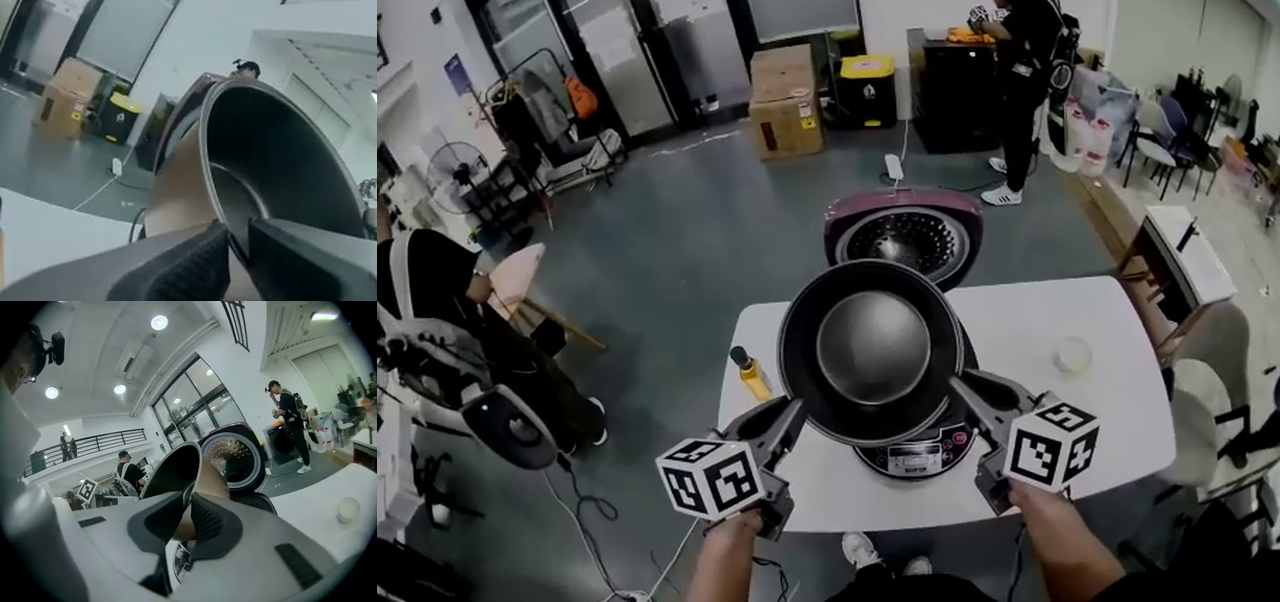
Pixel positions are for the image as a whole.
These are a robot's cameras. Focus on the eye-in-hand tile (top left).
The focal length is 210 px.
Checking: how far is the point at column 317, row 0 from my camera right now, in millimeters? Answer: 2112 mm
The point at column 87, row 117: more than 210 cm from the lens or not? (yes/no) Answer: yes
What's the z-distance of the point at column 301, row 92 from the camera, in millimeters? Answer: 3926 mm
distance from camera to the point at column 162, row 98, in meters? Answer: 2.645 m
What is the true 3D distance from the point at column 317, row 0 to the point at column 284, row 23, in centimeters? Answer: 59.4 cm
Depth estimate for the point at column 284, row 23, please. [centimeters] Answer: 236.3 cm
